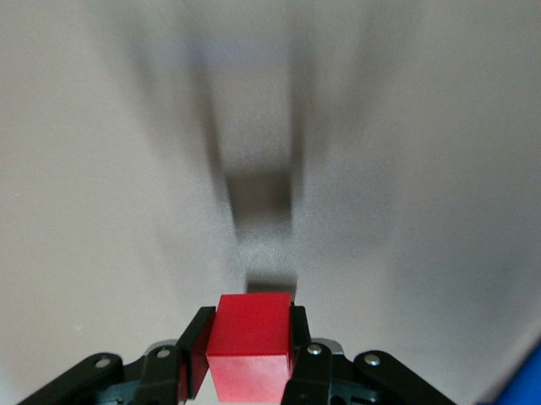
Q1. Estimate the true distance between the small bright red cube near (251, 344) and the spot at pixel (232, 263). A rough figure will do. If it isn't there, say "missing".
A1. 8 centimetres

